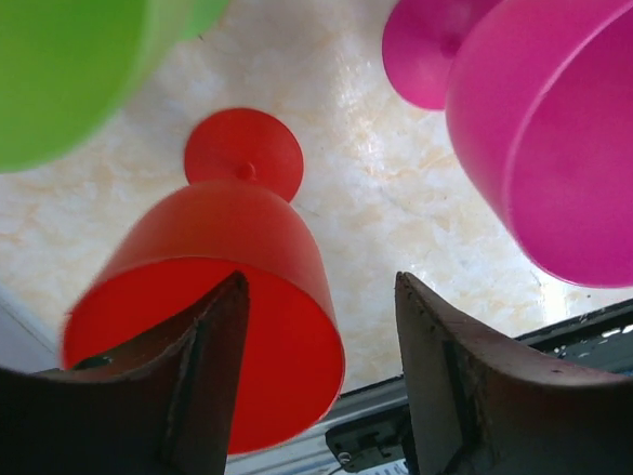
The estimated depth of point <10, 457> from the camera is 4.1 cm.
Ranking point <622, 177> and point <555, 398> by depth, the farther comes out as point <622, 177>.
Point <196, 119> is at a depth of 24.9 cm.
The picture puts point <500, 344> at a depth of 8.5 cm.
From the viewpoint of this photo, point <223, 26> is 22.3 cm away.
